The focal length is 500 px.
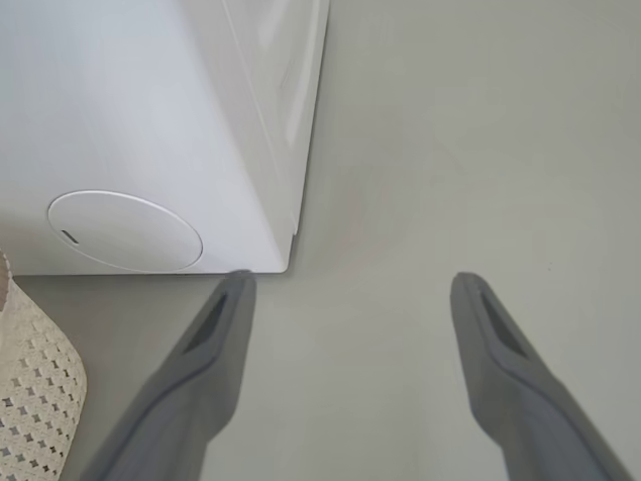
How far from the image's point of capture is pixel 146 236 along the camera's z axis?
334 millimetres

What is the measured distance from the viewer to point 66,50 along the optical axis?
0.214 metres

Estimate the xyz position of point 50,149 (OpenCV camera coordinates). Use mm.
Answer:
(-148, -50, 269)

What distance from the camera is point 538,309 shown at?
13.15 inches

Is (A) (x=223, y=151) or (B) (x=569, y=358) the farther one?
(B) (x=569, y=358)

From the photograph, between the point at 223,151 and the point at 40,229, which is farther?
the point at 40,229

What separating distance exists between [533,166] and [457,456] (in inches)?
9.30

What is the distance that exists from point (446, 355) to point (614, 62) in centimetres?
34.1

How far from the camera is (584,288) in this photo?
0.336 m

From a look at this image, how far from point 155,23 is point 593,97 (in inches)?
15.56

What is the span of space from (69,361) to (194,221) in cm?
12.6

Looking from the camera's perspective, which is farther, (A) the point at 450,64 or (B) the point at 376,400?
(A) the point at 450,64

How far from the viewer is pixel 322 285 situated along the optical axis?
0.372 meters

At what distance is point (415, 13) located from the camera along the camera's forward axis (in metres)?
0.541

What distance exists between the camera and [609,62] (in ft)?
1.486

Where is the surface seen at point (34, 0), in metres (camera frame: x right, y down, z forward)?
(-0.117, -0.098, 0.194)

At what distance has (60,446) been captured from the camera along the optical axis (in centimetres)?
32.4
